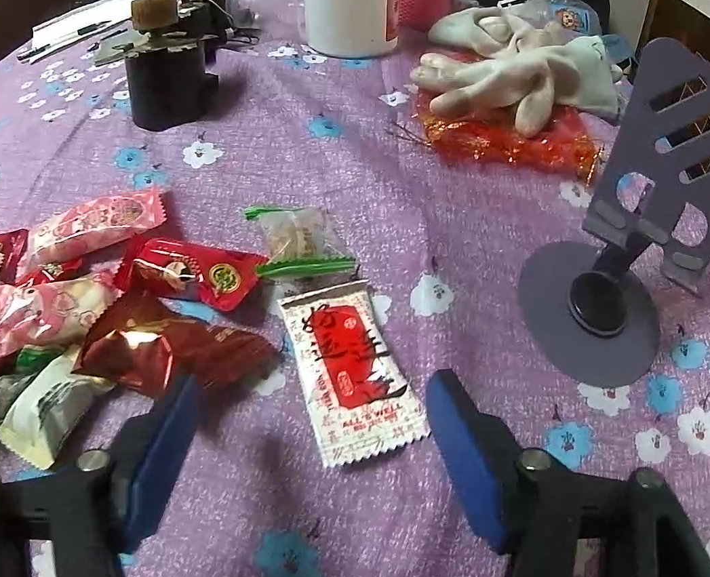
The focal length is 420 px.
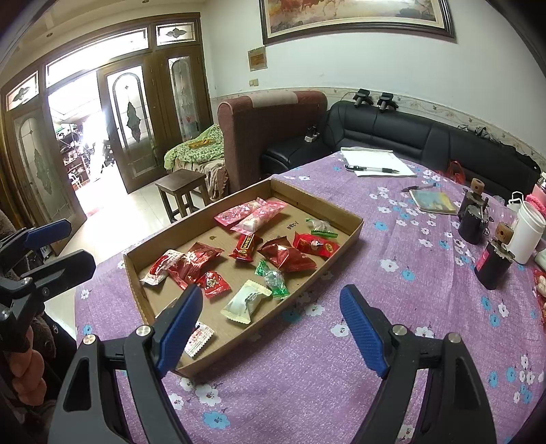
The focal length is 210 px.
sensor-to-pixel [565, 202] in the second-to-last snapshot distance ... 0.214 meters
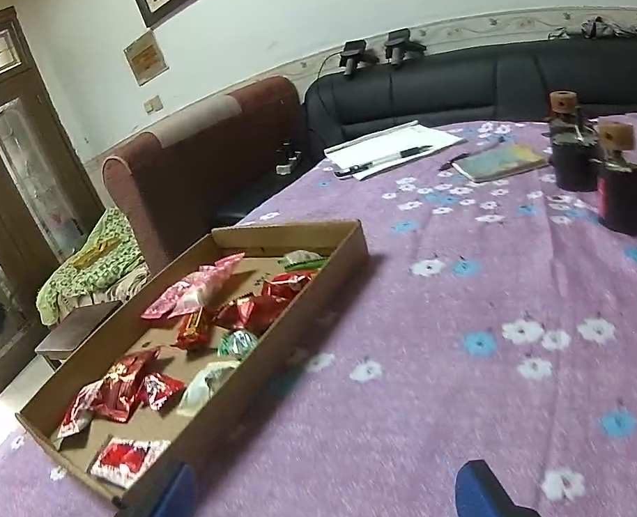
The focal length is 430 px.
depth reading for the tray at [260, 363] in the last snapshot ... 0.269 meters
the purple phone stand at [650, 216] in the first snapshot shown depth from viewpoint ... 0.126 meters
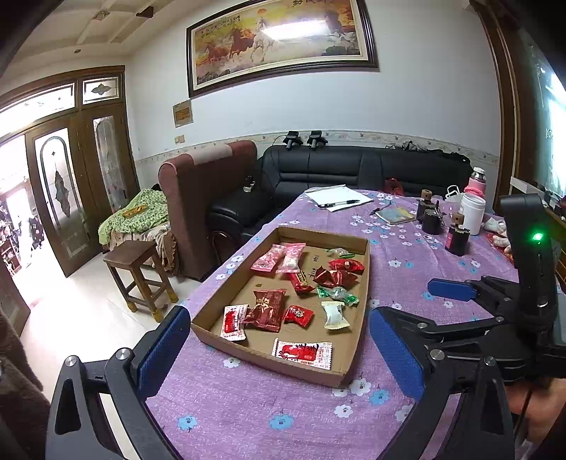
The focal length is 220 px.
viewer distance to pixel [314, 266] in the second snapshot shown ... 0.259 meters
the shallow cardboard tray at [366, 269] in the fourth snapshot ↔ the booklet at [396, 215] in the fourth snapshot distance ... 0.332 meters
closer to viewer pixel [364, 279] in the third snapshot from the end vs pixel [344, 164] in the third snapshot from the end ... pixel [364, 279] in the third snapshot from the end
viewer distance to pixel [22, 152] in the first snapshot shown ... 0.244 meters
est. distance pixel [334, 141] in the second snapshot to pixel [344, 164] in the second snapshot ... 1.082 meters
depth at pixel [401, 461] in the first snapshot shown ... 0.135 meters
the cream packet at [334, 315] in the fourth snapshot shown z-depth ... 0.275 meters
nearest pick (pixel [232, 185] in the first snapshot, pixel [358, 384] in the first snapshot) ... pixel [358, 384] in the first snapshot
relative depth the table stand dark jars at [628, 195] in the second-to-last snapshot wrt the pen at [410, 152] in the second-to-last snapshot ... -0.355 meters
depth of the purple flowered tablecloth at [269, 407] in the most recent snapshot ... 0.186 meters
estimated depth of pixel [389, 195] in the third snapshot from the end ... 0.402 meters
